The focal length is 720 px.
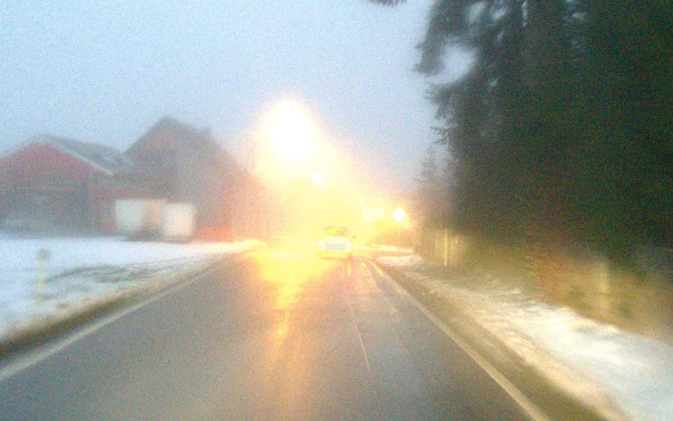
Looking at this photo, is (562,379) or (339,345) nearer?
(562,379)

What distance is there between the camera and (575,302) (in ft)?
34.2

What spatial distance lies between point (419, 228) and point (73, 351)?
24.8 m

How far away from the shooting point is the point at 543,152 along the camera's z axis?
12.7 m

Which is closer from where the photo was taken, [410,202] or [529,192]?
[529,192]

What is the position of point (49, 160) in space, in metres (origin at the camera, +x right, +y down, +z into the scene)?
(-20.86, -3.46, 52.87)

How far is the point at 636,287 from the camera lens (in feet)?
26.8

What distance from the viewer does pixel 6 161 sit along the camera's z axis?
5361 cm

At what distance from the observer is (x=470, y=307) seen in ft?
39.2

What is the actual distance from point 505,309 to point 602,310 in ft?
7.00

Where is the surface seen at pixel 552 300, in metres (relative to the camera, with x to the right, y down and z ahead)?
(3.56, 1.42, 11.74)

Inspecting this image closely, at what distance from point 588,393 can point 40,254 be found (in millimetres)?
8445

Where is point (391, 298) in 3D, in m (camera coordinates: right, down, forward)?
(2.45, 3.75, 31.89)

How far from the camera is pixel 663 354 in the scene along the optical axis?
6938 millimetres

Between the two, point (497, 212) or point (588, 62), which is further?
point (497, 212)

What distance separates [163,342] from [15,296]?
16.4 ft

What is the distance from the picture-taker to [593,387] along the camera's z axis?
241 inches

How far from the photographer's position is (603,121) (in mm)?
8773

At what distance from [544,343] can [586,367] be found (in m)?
1.32

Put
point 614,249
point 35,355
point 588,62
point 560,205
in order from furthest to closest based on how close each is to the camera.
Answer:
point 560,205 > point 588,62 > point 614,249 > point 35,355

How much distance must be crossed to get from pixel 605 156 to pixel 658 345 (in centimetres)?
273

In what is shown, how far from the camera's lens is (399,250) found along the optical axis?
3187 centimetres

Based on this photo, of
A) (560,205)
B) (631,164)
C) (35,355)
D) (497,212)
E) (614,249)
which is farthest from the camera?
(497,212)
